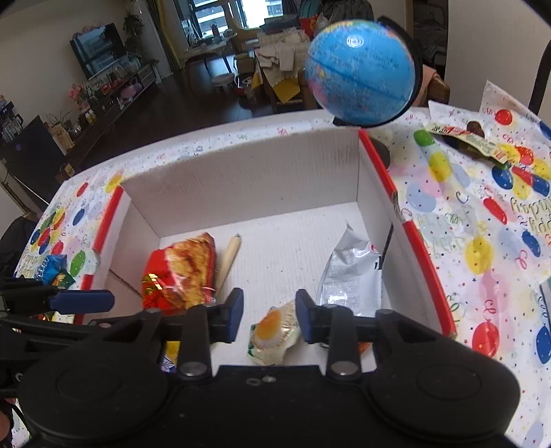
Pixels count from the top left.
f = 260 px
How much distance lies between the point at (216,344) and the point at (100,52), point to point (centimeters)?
427.4
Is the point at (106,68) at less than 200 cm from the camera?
No
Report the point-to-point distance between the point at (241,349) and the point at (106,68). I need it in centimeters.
426.1
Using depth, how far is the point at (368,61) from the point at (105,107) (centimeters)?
347.1
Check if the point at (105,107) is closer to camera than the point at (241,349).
No
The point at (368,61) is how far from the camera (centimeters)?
20.4
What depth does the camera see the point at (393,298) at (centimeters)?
21.9
